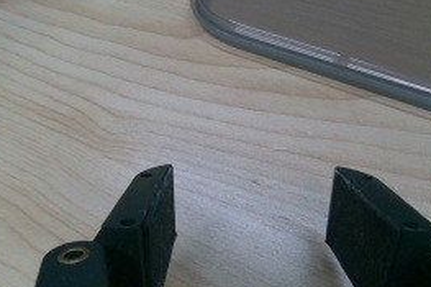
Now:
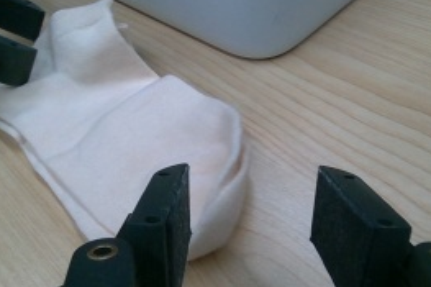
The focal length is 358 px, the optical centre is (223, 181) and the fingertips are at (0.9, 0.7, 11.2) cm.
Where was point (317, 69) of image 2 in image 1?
[37, 4]
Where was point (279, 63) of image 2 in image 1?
out of view
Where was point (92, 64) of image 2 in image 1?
out of view
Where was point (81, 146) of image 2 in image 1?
out of view
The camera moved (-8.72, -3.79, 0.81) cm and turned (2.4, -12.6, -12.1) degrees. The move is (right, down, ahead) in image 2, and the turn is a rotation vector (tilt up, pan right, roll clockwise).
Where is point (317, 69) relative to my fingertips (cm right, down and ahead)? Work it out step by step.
Match in image 1: (37, 4)
Lens distortion: small
With the camera's turn undone = (37, 4) rotated by (-2.4, 12.6, 12.1) degrees = (165, 10)
Parallax in x = 165 - 317 = -152 px
Pixels from centre = 165 - 223 = -58 px
Depth = (focal length · move right - pixels from centre · move ahead) / parallax = (358 · (-8.72) - (-58) · 0.81) / (-152) = (-3121.76 - (-46.98)) / (-152) = -3074.78 / (-152) = 20.2 cm
Right of the camera = (x - centre x) · depth / focal length = (317 - 223) · 20.2 / 358 = 5.3 cm
Down from the camera = (y - centre y) · depth / focal length = (69 - 181) · 20.2 / 358 = -6.3 cm
Offset = (right, down, depth) - fingertips = (5.3, -6.3, 20.2) - (0.9, 0.7, 11.2) = (4.4, -7.0, 9.0) cm
Would the fingertips close on that exact spot? no
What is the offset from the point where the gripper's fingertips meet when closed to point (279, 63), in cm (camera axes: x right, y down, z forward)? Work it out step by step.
Match in image 1: out of view, so can't triangulate
Depth ≈ 20.7 cm
Right of the camera = (x - centre x) · depth / focal length = (279 - 223) · 20.7 / 358 = 3.2 cm
Down from the camera = (y - centre y) · depth / focal length = (63 - 181) · 20.7 / 358 = -6.8 cm
Offset = (right, down, depth) - fingertips = (3.2, -6.8, 20.7) - (0.9, 0.7, 11.2) = (2.3, -7.5, 9.5) cm
Would the fingertips close on that exact spot? no
